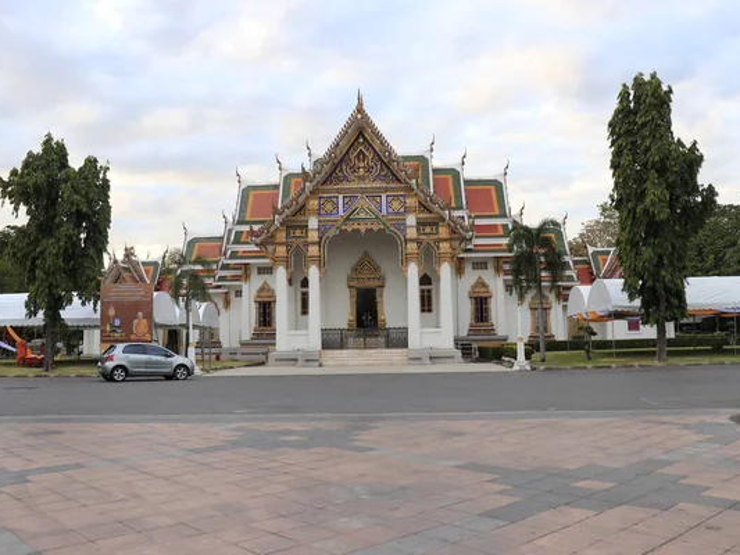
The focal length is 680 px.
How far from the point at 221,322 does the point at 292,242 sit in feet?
35.8

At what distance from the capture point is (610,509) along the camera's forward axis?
5.56 metres

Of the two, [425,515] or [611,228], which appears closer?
[425,515]

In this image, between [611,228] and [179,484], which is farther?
[611,228]

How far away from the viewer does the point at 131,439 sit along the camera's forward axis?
9602 millimetres

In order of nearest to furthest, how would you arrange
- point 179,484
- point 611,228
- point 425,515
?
point 425,515, point 179,484, point 611,228

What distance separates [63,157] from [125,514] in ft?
95.5

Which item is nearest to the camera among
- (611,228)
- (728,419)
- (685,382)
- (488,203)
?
(728,419)

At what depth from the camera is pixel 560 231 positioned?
42798 millimetres

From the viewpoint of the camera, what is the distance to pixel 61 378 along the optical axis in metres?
26.6

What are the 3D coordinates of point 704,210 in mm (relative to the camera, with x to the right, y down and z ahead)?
(14002, -2819, 28723)

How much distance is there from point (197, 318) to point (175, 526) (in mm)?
32204

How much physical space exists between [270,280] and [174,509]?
33043mm

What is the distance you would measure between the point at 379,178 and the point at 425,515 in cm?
2775

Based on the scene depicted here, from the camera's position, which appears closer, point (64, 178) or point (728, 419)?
point (728, 419)

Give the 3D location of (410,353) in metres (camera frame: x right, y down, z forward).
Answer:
(1.82, 3.42, 30.88)

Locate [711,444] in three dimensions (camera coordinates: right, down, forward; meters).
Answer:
(4.28, 2.10, 8.61)

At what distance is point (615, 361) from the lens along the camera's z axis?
29.0m

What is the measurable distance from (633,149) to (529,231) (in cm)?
547

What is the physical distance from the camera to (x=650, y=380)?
19.5m

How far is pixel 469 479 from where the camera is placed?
6.77 meters

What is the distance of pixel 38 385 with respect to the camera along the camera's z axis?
875 inches

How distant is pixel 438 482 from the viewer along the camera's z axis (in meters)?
6.66
